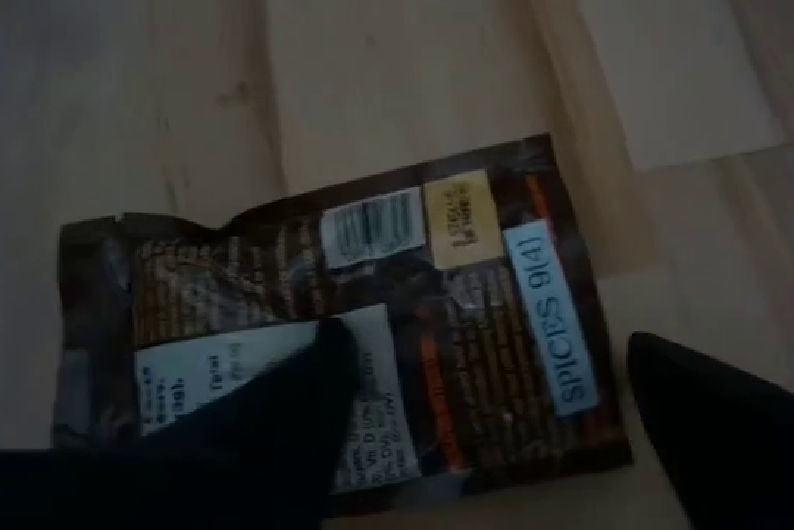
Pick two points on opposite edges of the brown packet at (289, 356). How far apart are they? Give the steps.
Actual size ≈ 12.6 cm
Opposite edges: (58, 400), (597, 298)
Size in the image = √((597 - 58)² + (400 - 298)²) = 549 px
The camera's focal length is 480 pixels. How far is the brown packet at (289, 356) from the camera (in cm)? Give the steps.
Distance from the camera = focal length · actual size / size in the image = 480 · 12.6 / 549 = 11.0 cm
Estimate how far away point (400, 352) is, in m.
0.10
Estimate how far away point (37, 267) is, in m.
0.12
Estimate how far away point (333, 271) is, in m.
0.11
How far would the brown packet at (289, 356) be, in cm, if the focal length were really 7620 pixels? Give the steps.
Distance from the camera = focal length · actual size / size in the image = 7620 · 12.6 / 549 = 174.9 cm
